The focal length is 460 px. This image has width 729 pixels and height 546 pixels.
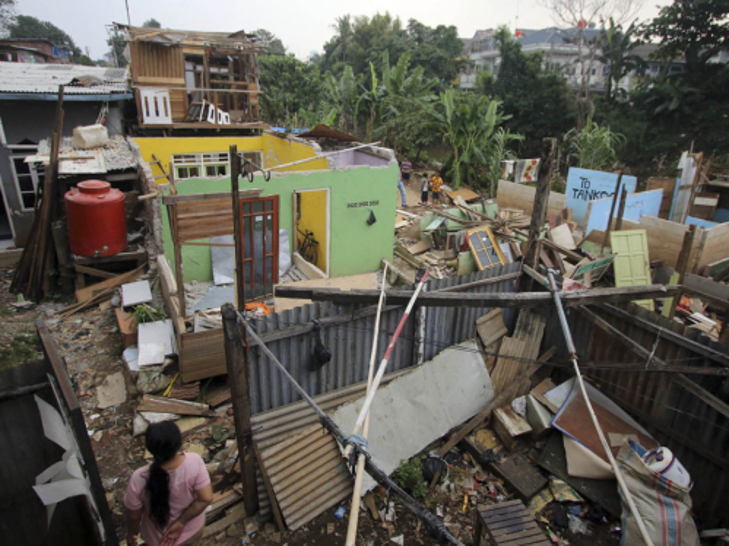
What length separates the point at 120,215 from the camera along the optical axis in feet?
33.4

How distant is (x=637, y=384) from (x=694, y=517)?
1548mm

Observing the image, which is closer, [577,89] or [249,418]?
[249,418]

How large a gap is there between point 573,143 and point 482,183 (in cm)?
541

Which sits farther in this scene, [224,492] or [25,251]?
[25,251]

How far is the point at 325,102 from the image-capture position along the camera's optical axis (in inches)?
1015

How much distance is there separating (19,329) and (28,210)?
18.2 ft

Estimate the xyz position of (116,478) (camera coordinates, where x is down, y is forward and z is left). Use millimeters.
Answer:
(2460, 5760, 2962)

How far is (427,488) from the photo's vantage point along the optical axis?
18.4 ft

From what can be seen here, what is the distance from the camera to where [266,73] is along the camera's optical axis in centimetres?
3049

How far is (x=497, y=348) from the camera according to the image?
6686mm

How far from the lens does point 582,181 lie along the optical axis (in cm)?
1542

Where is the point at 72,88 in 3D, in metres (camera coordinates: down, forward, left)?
(-5.35, 13.99, 8.42)

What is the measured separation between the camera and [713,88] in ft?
99.3

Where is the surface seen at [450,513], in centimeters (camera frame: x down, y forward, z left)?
(280, 536, -101)

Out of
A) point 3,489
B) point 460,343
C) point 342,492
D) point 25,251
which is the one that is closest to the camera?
point 3,489

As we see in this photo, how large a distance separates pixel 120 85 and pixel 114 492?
14.4m

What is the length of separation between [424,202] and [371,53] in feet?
100

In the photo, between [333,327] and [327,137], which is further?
[327,137]

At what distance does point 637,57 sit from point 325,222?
114 feet

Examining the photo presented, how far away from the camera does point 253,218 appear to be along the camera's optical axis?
9.94 metres

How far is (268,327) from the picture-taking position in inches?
193

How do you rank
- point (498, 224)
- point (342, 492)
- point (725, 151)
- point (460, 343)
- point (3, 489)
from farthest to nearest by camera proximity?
1. point (725, 151)
2. point (498, 224)
3. point (460, 343)
4. point (342, 492)
5. point (3, 489)
